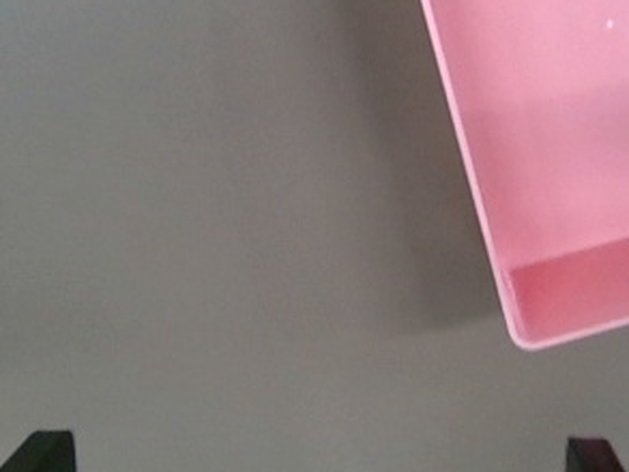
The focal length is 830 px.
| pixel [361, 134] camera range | 22.1 in |
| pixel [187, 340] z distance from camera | 24.4 in |
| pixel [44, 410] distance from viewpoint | 25.3 in |
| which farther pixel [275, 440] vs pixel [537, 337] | pixel [275, 440] |
